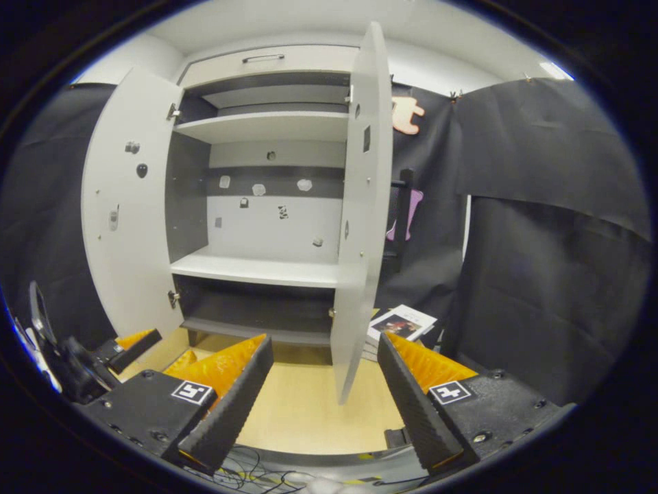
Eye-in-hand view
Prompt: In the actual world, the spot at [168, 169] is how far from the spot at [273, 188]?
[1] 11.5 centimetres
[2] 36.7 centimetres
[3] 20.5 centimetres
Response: [2] 36.7 centimetres

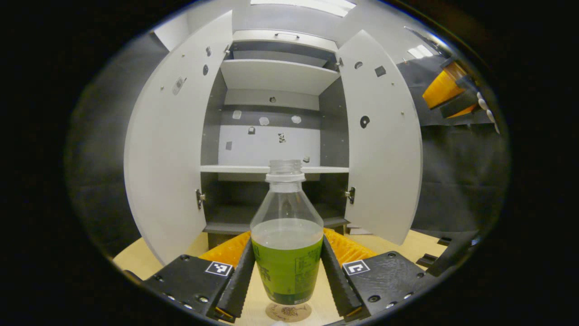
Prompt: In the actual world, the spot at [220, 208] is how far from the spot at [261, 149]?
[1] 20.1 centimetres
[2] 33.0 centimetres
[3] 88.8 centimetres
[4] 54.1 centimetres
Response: [2] 33.0 centimetres

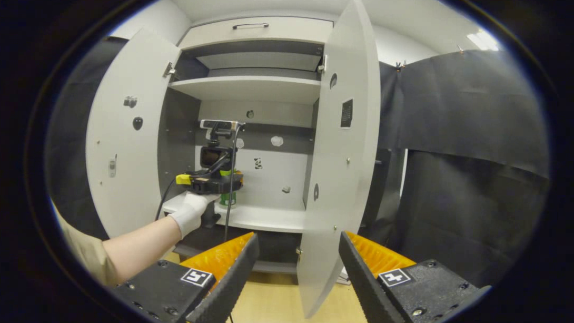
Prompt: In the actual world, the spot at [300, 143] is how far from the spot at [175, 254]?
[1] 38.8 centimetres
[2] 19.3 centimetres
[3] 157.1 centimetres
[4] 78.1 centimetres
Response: [4] 78.1 centimetres

